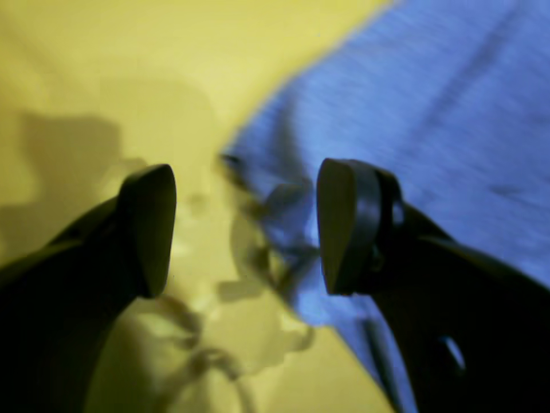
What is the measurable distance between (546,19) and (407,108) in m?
0.150

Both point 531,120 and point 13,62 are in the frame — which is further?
point 531,120

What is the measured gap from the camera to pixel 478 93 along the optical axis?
0.233 m

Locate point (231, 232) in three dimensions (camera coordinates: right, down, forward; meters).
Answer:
(-0.026, 0.015, 0.178)

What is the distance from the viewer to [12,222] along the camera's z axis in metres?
0.148

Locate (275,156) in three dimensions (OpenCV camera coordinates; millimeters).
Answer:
(0, -29, 182)

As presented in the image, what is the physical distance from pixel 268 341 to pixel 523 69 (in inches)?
10.57

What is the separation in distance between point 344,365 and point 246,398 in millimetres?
64

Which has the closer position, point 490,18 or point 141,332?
point 141,332

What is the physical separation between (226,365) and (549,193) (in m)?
0.272

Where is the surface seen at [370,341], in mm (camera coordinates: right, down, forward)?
(60, 85, 200)

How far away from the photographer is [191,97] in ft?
0.563

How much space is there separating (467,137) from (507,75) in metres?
0.059

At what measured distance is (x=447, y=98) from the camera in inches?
8.77

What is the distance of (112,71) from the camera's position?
0.159 metres

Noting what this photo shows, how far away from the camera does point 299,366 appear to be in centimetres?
19.0

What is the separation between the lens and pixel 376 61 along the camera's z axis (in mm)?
202

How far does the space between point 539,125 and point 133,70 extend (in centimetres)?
29.0

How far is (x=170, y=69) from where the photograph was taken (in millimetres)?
168

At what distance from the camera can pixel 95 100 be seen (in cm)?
15.8
